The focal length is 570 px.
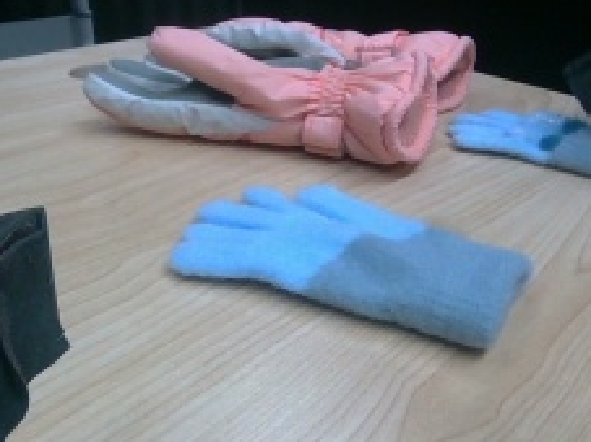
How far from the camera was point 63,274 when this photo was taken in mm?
220

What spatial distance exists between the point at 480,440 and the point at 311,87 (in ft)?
0.686

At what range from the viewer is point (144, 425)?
161 mm

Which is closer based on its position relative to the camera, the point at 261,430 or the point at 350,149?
the point at 261,430

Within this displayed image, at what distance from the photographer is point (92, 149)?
325 mm

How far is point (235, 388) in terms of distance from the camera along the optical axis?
6.85 inches

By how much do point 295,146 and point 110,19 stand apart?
2.001 metres

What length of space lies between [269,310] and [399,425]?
0.208 ft

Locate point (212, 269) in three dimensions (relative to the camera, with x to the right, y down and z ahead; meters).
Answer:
(-0.032, 0.019, 0.218)

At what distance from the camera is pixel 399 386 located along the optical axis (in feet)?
0.585

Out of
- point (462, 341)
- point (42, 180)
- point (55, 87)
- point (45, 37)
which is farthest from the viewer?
point (45, 37)

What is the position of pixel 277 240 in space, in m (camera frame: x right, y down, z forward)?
(-0.007, 0.008, 0.226)

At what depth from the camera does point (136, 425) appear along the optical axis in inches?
6.33

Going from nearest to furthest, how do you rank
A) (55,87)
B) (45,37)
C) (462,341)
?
(462,341), (55,87), (45,37)

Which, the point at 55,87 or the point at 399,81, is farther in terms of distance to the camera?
the point at 55,87

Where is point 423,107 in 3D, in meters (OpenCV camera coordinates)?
(0.071, -0.063, 0.316)

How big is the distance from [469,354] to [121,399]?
11.4 centimetres

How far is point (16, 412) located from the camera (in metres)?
0.078

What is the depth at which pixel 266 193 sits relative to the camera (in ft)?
0.876

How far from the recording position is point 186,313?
0.203 m

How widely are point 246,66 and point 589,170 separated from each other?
0.654 ft

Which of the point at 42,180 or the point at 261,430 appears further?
the point at 42,180

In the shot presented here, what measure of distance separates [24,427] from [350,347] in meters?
0.103
